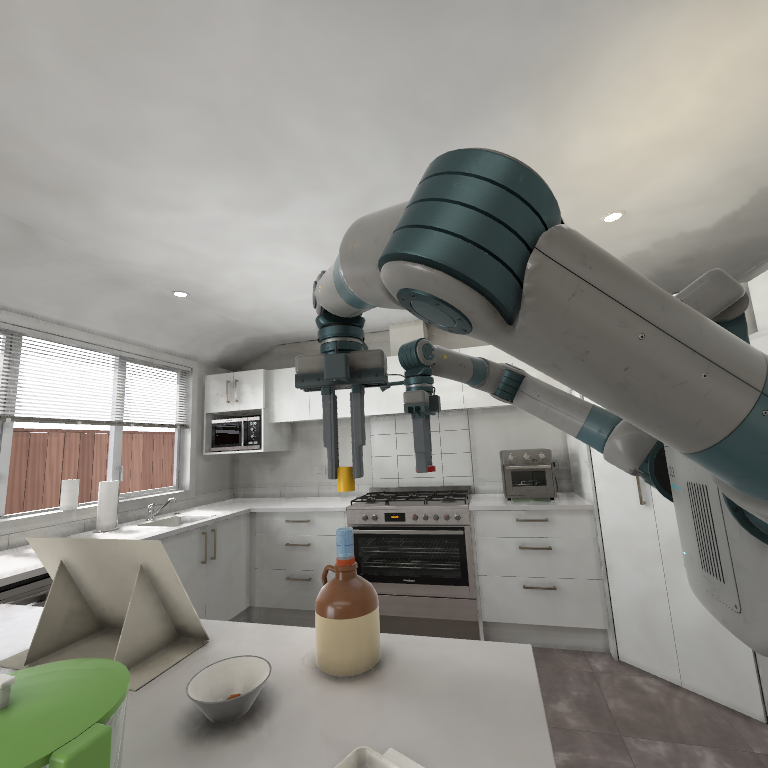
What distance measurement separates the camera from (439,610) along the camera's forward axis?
8.510ft

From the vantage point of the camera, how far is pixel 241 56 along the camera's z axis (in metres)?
1.038

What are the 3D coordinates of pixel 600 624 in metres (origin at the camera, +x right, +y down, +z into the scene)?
(1.334, 1.482, 2.356)

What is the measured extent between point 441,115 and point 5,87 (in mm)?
1278

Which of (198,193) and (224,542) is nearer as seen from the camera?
(198,193)

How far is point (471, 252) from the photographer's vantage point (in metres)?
0.217

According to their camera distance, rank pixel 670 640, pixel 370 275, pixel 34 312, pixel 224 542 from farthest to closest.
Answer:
pixel 224 542 > pixel 34 312 > pixel 670 640 > pixel 370 275

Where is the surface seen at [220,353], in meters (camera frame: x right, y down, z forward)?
(-1.528, -0.285, 3.575)

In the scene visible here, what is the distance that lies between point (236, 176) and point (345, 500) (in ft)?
8.272

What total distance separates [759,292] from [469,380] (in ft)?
6.184

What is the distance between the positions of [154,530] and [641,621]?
9.571 feet

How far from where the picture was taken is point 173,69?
1.063 m

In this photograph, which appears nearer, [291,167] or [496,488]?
[291,167]

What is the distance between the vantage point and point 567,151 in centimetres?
144.6

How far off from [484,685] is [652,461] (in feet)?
1.705

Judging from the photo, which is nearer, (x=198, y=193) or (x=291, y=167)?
(x=291, y=167)

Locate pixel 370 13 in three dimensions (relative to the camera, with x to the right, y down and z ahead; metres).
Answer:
(-0.034, -0.921, 0.951)

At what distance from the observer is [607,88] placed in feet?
3.908

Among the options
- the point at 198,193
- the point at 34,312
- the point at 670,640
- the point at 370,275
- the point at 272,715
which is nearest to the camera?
the point at 370,275

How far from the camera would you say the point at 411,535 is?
8.895 feet

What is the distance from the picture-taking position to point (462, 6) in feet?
3.104

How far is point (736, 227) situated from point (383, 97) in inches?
82.38

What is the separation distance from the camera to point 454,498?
9.818 ft
